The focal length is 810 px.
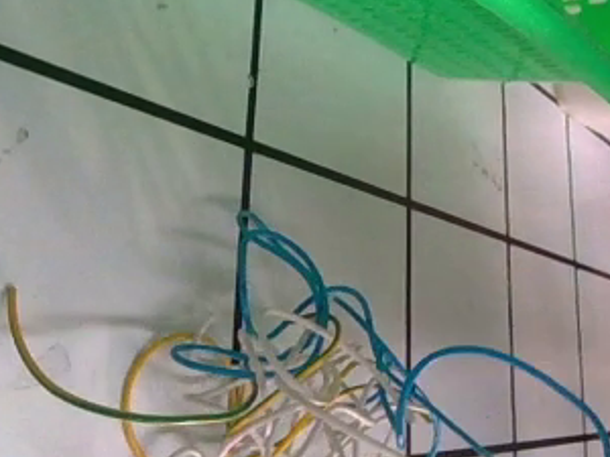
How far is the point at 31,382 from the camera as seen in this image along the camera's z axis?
19.2 centimetres

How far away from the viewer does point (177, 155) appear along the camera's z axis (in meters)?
0.232

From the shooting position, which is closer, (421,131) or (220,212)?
(220,212)

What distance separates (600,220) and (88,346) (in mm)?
421

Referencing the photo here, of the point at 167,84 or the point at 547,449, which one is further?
the point at 547,449

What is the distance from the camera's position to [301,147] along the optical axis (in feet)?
0.914

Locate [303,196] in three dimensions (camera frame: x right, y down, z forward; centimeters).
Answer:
(0.0, -1.2, 27.8)

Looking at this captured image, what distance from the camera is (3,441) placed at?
0.185 meters

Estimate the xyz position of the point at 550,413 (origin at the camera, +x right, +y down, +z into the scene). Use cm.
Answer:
(13.1, 9.8, 43.4)

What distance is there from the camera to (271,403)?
25.1cm

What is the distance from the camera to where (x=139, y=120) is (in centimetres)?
22.1

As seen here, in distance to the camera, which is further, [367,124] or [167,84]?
[367,124]

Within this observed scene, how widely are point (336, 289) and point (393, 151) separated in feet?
0.236

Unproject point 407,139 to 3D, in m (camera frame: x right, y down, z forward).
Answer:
(0.044, -0.038, 0.338)

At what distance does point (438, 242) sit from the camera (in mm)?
352

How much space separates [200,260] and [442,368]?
0.148 m

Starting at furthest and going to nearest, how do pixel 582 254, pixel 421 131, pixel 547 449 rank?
pixel 582 254 > pixel 547 449 > pixel 421 131

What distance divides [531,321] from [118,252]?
274mm

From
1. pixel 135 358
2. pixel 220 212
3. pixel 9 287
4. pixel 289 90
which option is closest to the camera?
pixel 9 287

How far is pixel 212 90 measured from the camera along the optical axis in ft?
0.803

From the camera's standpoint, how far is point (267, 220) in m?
0.262

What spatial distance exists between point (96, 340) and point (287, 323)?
0.236 ft

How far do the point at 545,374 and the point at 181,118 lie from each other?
0.282 m
